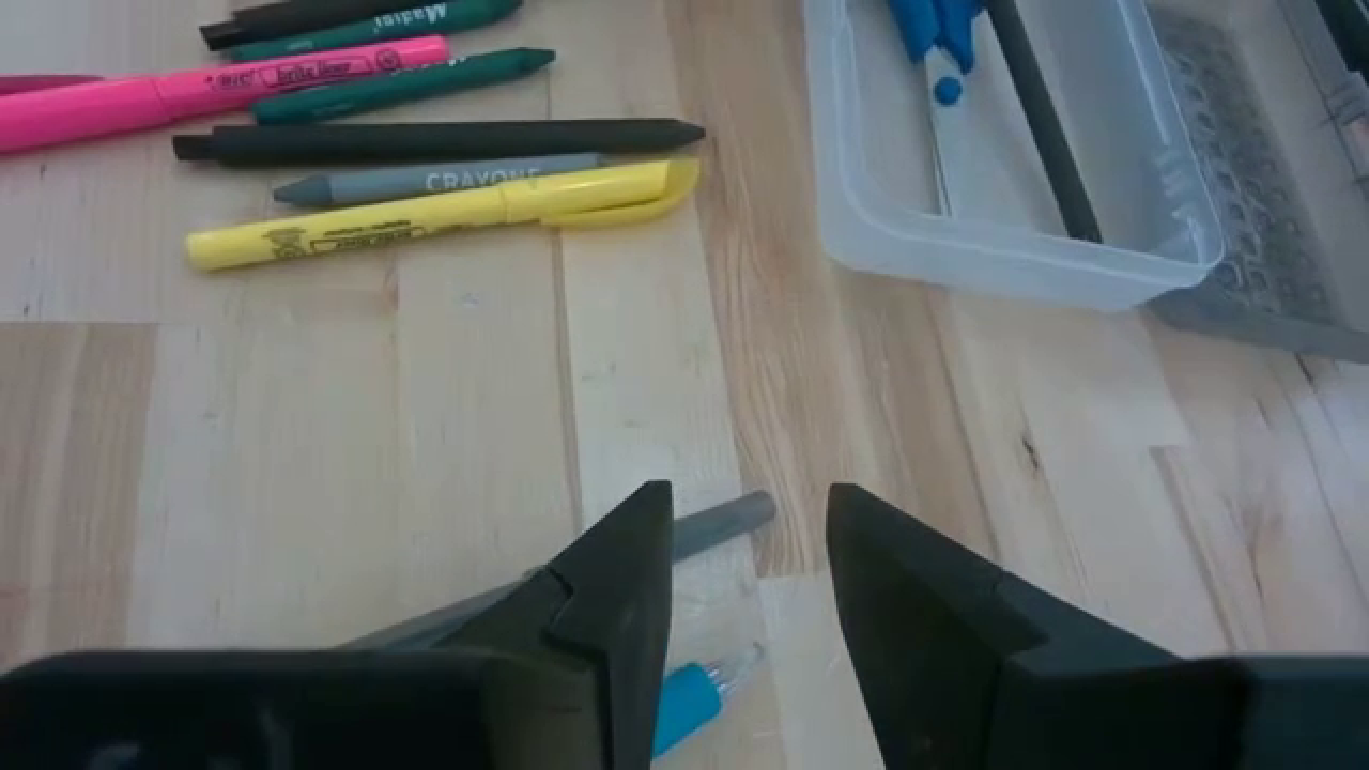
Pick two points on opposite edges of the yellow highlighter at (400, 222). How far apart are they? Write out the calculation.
True size ≈ 13.3 cm
Opposite edges: (187, 249), (694, 186)
Apparent size = √((694 − 187)² + (249 − 186)²) = 511 px
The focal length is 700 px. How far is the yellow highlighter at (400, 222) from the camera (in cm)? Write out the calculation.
Depth = focal length × true size ÷ apparent size = 700 × 13.3 ÷ 511 = 18.2 cm
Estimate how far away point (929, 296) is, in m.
0.24
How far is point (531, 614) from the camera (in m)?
0.07
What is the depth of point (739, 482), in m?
0.19
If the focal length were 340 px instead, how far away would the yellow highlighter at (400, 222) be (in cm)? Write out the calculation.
Depth = focal length × true size ÷ apparent size = 340 × 13.3 ÷ 511 = 8.8 cm
